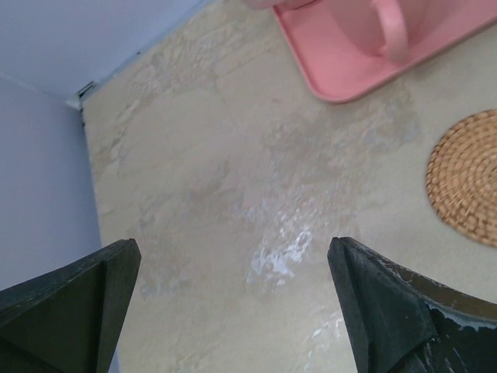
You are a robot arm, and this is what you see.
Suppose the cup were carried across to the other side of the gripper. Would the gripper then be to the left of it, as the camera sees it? no
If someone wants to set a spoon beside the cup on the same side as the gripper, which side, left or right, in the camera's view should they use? left
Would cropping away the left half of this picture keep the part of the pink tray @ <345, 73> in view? yes
